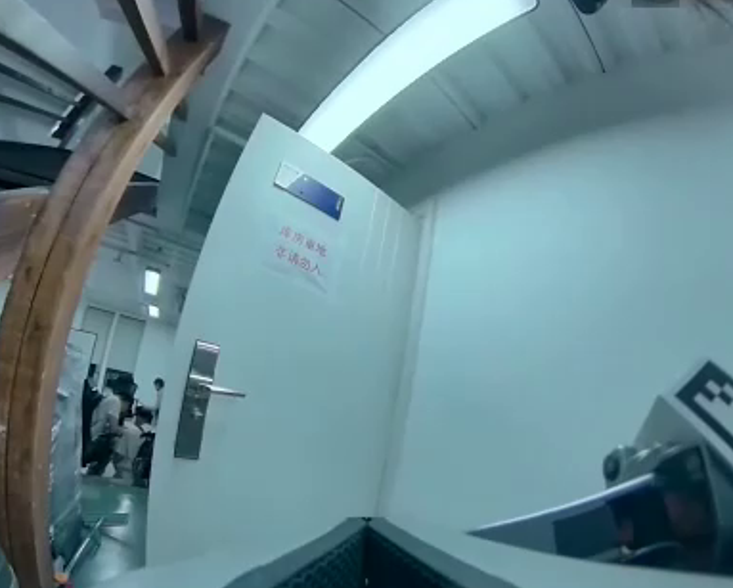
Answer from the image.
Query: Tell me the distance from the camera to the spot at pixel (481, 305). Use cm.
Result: 108.6
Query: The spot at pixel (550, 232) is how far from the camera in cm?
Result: 98.4
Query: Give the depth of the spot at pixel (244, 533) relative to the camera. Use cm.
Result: 65.9
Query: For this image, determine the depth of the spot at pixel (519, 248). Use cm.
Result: 105.8
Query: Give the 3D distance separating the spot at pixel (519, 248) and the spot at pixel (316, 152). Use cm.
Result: 87.5
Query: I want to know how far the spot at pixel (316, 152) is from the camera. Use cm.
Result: 117.8
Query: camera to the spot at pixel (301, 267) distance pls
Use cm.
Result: 102.4
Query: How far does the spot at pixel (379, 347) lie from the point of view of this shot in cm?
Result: 119.6
